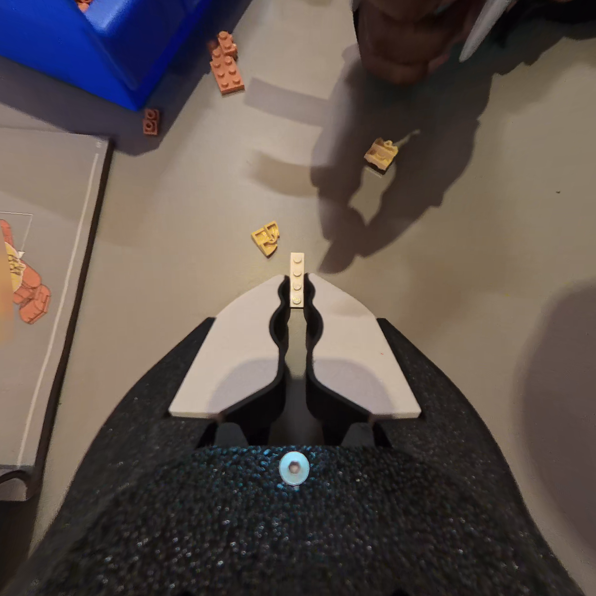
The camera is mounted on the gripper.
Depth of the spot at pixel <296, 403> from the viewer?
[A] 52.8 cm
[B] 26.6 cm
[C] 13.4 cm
C

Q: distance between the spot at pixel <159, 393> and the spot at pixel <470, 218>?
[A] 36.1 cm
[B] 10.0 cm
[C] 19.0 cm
C

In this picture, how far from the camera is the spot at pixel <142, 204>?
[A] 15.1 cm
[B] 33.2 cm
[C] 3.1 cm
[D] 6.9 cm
A

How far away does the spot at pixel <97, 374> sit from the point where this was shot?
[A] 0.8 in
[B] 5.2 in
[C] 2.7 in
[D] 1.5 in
B

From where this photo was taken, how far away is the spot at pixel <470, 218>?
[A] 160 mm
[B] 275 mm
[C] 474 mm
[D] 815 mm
A

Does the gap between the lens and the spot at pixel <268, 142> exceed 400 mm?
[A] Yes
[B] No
B

